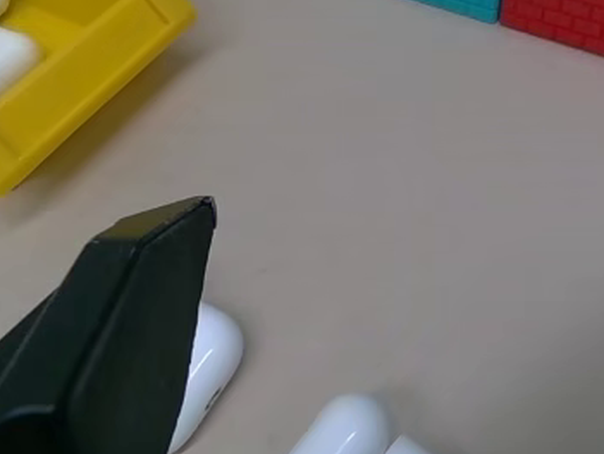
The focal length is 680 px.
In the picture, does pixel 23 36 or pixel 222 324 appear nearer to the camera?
pixel 222 324

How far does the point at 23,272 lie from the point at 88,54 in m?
0.09

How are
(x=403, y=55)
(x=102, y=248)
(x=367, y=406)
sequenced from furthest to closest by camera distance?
(x=403, y=55) → (x=367, y=406) → (x=102, y=248)

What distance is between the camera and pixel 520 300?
0.765 ft

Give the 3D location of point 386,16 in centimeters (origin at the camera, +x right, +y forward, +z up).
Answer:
(4.1, 32.6, 10.3)

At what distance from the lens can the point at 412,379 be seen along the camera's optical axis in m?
0.22

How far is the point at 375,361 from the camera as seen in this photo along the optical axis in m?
0.23

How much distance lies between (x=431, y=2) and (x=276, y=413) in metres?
0.21

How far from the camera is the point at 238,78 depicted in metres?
0.31

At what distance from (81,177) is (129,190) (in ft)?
0.07

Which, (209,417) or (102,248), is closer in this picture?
(102,248)

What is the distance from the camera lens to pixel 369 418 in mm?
191

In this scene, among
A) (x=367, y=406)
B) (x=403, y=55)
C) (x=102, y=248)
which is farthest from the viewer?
(x=403, y=55)

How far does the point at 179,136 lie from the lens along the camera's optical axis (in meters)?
0.30

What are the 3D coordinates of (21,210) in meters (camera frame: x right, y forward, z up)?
(-0.111, 0.283, 0.007)

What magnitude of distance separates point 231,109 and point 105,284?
0.24 m

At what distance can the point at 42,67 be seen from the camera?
27.1cm

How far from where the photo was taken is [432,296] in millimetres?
239

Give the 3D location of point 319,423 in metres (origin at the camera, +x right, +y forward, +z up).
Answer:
(0.005, 0.192, -0.055)

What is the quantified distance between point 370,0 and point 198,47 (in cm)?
8.8

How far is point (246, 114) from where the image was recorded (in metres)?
0.30

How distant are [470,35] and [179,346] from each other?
0.27 metres
